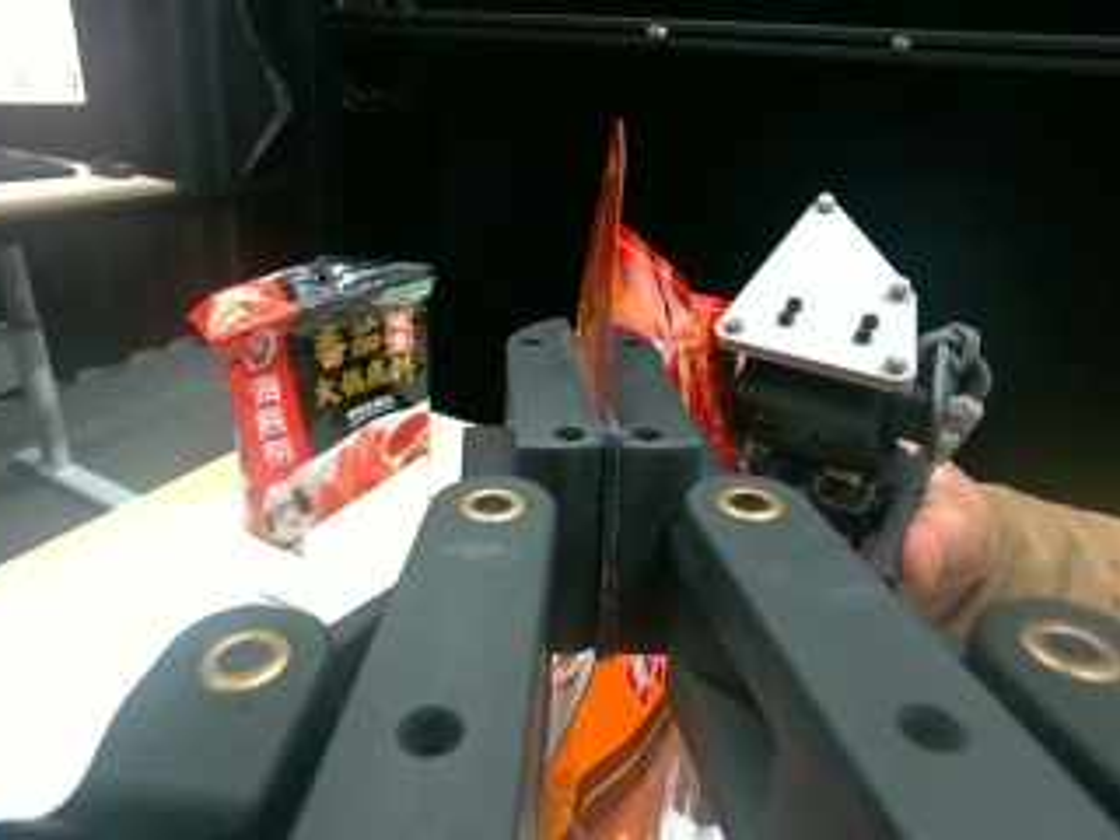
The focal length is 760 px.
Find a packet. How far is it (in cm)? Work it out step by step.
Location: (316, 327)
Opposite edges: (304, 266), (363, 492)
Apparent size = √((363 - 304)² + (492 - 266)²) = 234 px
Actual size ≈ 14.9 cm
Depth = focal length · actual size / apparent size = 760 · 14.9 / 234 = 48.4 cm
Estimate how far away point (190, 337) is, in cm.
269.1
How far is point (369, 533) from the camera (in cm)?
51.3
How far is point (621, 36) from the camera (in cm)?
101.4
